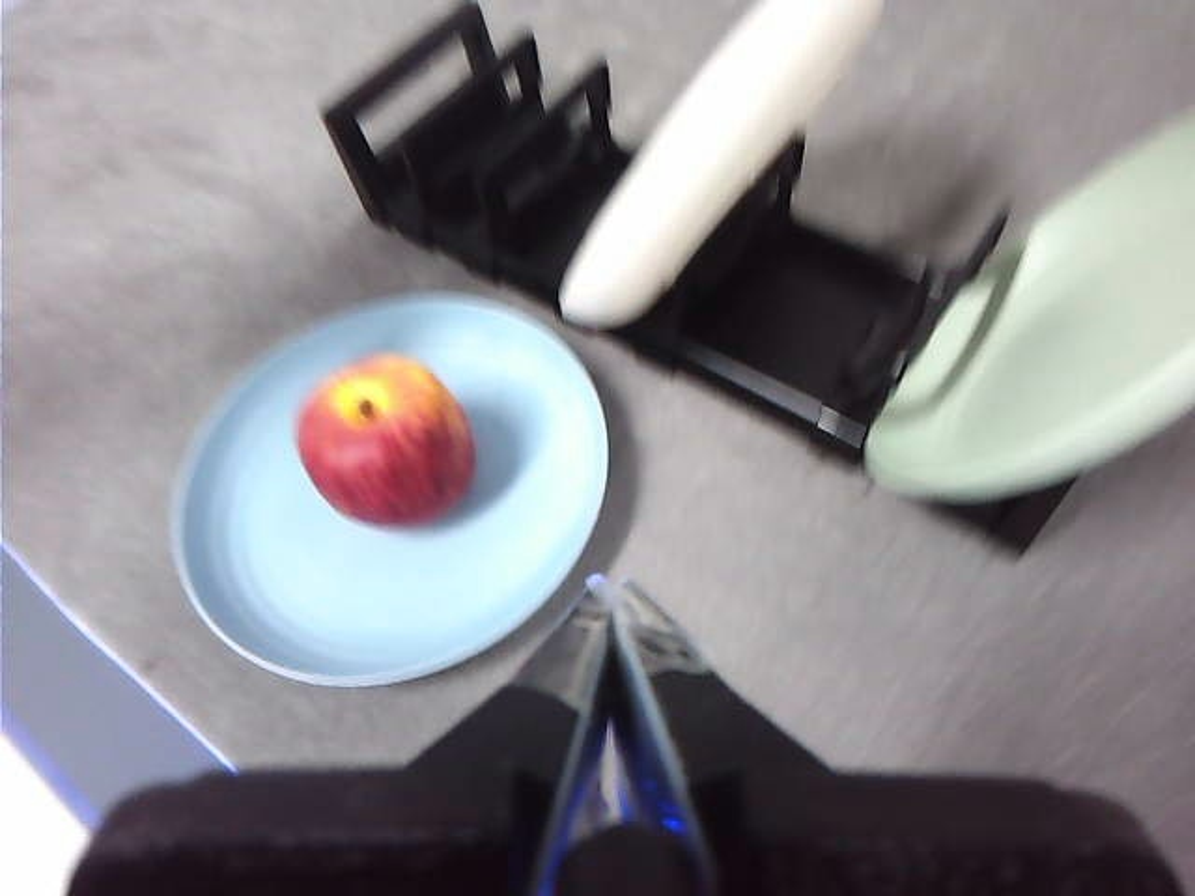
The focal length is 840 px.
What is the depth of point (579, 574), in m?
0.376
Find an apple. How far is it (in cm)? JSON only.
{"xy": [383, 437], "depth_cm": 33.9}
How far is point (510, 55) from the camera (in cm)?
46.0
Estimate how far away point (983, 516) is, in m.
0.355
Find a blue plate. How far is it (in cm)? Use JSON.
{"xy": [329, 598], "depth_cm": 37.4}
